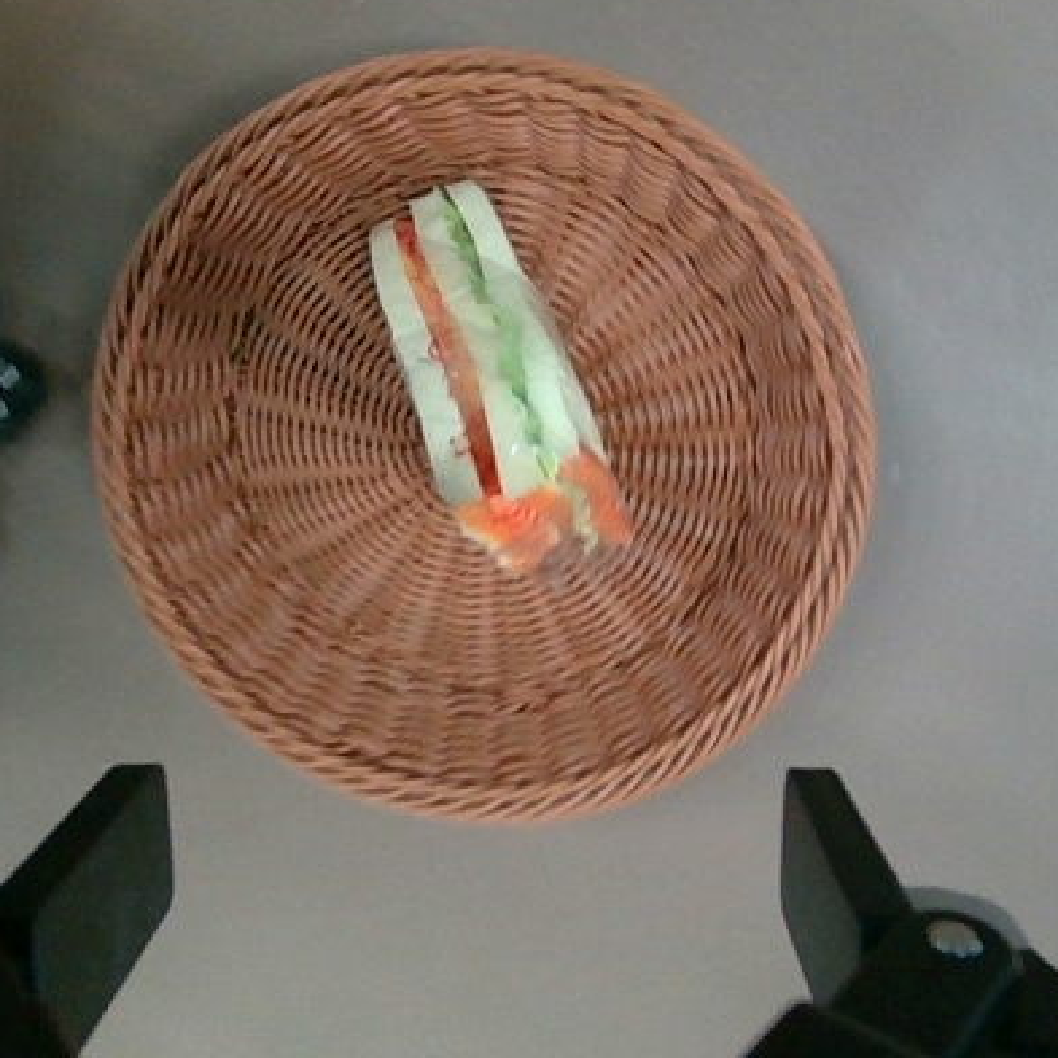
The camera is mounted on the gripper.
* **the sandwich camera range:** 33 centimetres
* **the basket span across:** 29 centimetres
* **the basket camera distance:** 45 centimetres
